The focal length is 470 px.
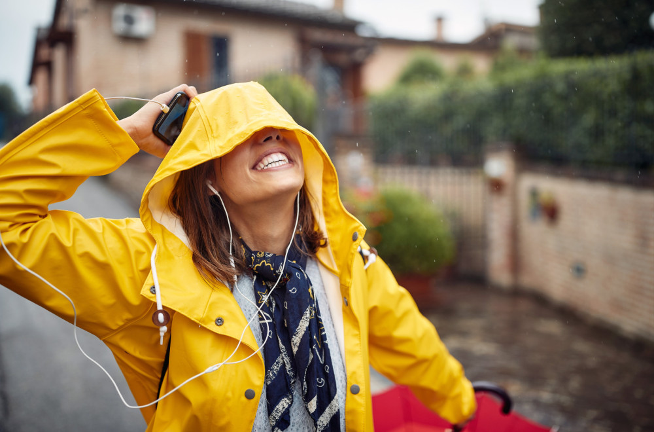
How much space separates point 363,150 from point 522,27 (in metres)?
7.25

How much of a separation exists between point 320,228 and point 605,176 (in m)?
5.23

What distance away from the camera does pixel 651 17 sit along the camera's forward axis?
4977 mm

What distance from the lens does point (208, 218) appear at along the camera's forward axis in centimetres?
154

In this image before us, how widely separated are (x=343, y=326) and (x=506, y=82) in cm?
830

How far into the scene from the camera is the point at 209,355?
4.49ft

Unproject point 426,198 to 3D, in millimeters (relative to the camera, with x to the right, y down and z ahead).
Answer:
(1710, -299, 8086)

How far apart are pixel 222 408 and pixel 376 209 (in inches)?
199

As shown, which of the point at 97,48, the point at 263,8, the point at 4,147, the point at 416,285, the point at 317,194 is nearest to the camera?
the point at 4,147

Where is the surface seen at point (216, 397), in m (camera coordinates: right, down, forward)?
(-0.32, 0.52, 1.35)

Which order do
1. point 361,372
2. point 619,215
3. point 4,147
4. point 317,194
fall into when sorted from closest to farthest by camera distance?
point 4,147, point 361,372, point 317,194, point 619,215

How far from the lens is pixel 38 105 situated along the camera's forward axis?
11.6 ft

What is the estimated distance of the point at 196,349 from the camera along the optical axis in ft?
4.47

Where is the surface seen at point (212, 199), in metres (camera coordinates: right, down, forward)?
(-0.40, -0.06, 1.62)

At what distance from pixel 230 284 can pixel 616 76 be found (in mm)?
6121

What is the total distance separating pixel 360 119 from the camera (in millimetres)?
10898

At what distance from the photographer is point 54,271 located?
4.19 ft

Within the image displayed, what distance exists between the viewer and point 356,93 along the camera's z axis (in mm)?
16500

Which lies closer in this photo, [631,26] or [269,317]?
[269,317]

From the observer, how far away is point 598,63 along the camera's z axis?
612 cm

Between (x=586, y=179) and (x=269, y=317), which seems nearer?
(x=269, y=317)

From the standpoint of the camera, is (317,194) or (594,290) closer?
(317,194)

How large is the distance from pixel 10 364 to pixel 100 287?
338 centimetres
